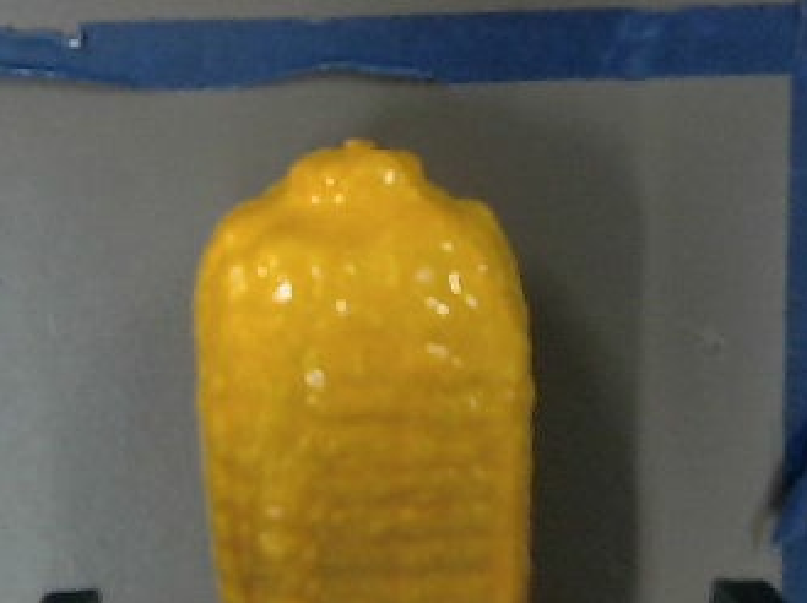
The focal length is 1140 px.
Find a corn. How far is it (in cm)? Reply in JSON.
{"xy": [364, 339], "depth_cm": 12.8}
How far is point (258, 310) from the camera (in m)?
0.130
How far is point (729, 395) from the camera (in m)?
0.166
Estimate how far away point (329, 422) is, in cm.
12.9
